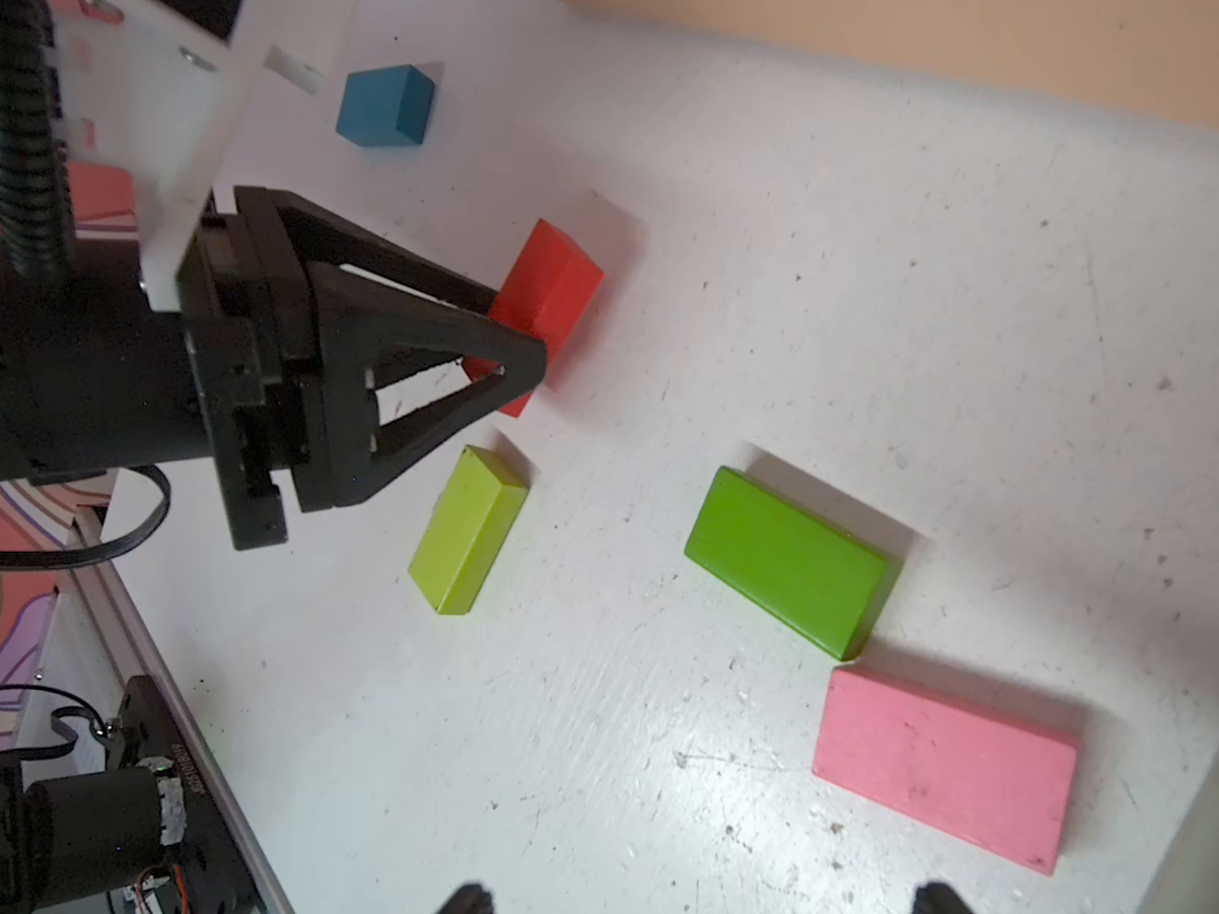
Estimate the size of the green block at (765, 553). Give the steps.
Real span ~ 6.1 cm
Endpoints: (699, 516), (875, 614)
Apparent span = sqrt((875 - 699)**2 + (614 - 516)**2) = 201 px
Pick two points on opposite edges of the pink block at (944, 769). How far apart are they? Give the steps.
Real span ~ 2.9 cm
Endpoints: (927, 822), (965, 705)
Apparent span = sqrt((965 - 927)**2 + (822 - 705)**2) = 123 px
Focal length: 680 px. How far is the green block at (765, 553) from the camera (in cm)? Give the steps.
Depth = focal length * real span / apparent span = 680 * 6.1 / 201 = 20.6 cm
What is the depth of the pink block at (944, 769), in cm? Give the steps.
Depth = focal length * real span / apparent span = 680 * 2.9 / 123 = 16.0 cm
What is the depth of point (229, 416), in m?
0.174
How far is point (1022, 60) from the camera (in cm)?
16.3
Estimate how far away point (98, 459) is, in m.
0.185
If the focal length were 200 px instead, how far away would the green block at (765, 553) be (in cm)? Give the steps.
Depth = focal length * real span / apparent span = 200 * 6.1 / 201 = 6.1 cm
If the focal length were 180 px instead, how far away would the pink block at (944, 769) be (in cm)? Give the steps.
Depth = focal length * real span / apparent span = 180 * 2.9 / 123 = 4.2 cm
